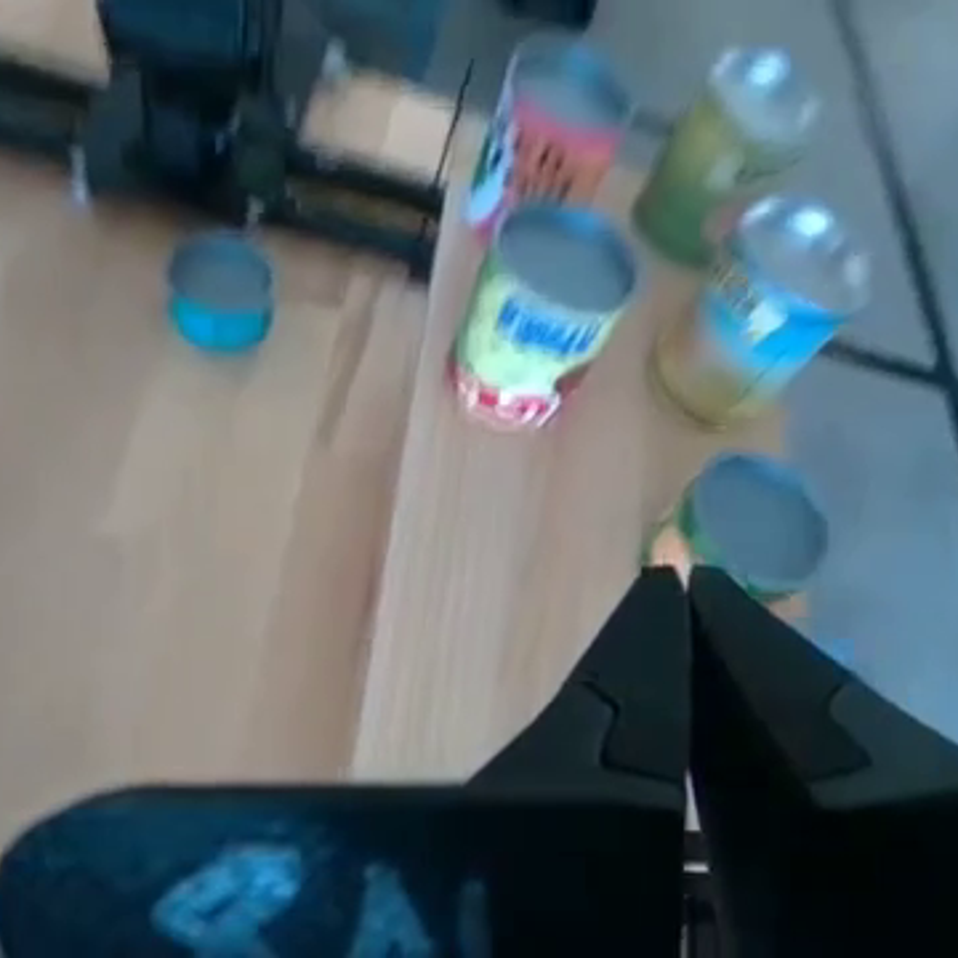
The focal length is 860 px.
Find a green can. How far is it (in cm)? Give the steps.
Location: (738, 142)
Edge pixels: (661, 254), (790, 61)
Size in the image = sqrt((790 - 661)^2 + (254 - 61)^2) = 232 px
Physical size ≈ 12.4 cm
Depth = focal length * physical size / size in the image = 860 * 12.4 / 232 = 46.0 cm
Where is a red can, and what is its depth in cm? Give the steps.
Location: (560, 121)
Edge pixels: (489, 125), (611, 165)
Size in the image = sqrt((611 - 489)^2 + (165 - 125)^2) = 128 px
Physical size ≈ 6.4 cm
Depth = focal length * physical size / size in the image = 860 * 6.4 / 128 = 43.0 cm
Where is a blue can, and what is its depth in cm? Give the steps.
Location: (216, 270)
Edge pixels: (220, 232), (220, 352)
Size in the image = 352 - 232 = 120 px
Physical size ≈ 7.7 cm
Depth = focal length * physical size / size in the image = 860 * 7.7 / 120 = 55.2 cm
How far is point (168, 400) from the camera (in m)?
0.506
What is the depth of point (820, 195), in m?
2.562
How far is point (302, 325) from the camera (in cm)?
56.7
